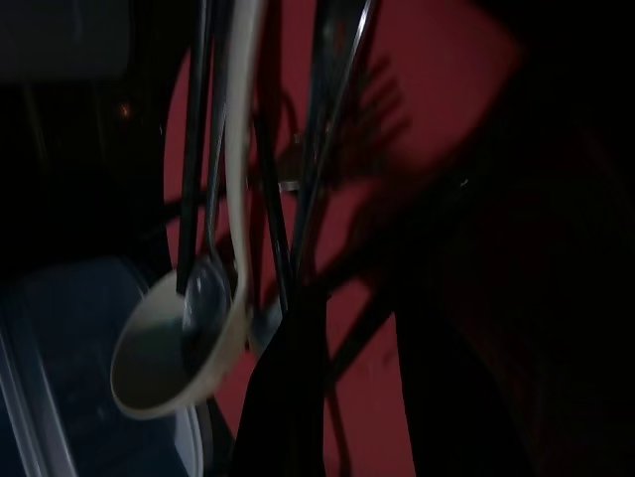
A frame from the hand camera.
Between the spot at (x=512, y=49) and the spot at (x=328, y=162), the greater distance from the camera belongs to the spot at (x=328, y=162).
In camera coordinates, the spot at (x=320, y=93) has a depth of 0.111 meters.
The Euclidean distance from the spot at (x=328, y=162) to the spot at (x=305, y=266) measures 0.037 meters.
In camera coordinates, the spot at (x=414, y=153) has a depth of 0.096 meters.
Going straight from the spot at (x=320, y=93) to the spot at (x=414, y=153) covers 0.033 meters.
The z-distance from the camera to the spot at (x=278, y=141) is 0.133 meters.
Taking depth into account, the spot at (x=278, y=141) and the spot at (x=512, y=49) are 0.075 meters apart.
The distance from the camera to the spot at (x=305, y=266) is 0.135 meters.
